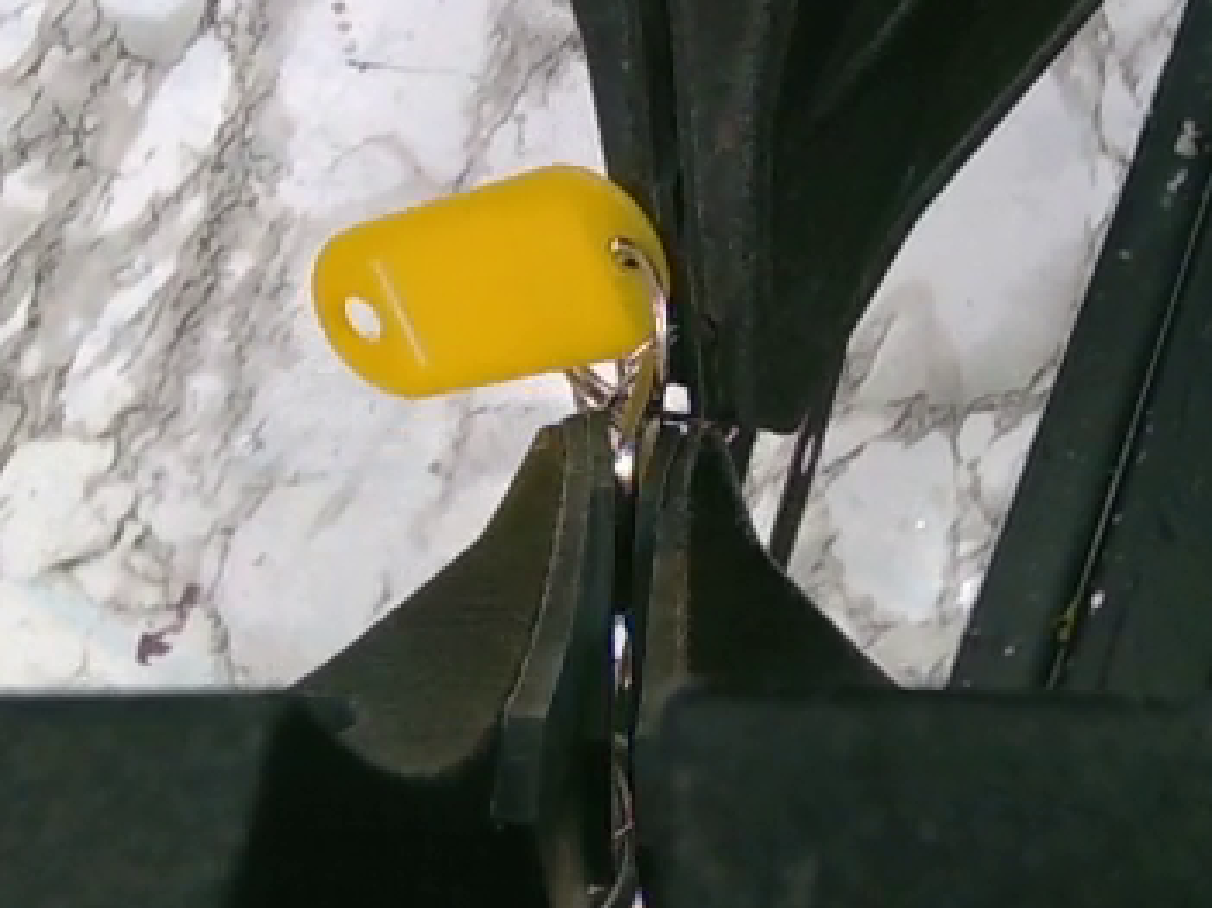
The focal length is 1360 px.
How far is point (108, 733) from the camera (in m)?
0.033
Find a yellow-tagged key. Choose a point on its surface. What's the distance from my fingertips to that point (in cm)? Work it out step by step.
Where the fingertips would meet: at (640, 464), depth: about 14.9 cm
Yellow-tagged key: at (495, 284), depth: about 14.7 cm
Ahead = object depth - fingertip depth = 14.7 - 14.9 = -0.2 cm
Right of the fingertips: about -1.6 cm
Down from the fingertips: about -2.0 cm
Total distance = sqrt(ahead^2 + right^2 + down^2) = sqrt((-0.2)^2 + (-1.6)^2 + (-2.0)^2) = 2.6 cm
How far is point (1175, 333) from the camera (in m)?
0.437
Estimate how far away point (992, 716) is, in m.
0.033
